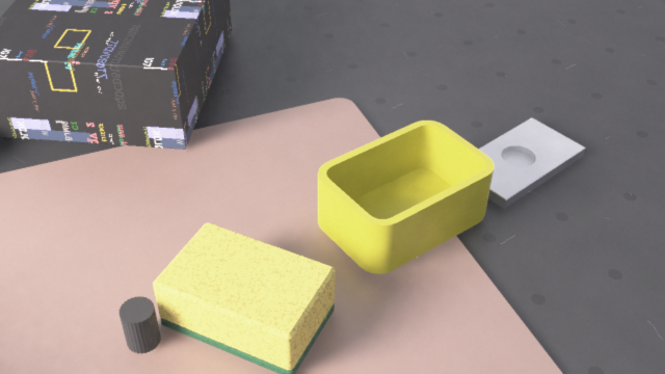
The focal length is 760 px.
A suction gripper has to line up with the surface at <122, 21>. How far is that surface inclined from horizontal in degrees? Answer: 0
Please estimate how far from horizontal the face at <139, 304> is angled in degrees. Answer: 0
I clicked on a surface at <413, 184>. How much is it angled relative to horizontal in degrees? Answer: 0
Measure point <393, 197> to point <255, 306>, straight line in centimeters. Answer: 16
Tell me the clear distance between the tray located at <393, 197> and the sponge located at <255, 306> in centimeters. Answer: 4
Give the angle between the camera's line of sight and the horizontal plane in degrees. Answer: 41
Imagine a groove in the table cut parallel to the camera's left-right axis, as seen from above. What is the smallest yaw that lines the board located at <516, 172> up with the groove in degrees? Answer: 41
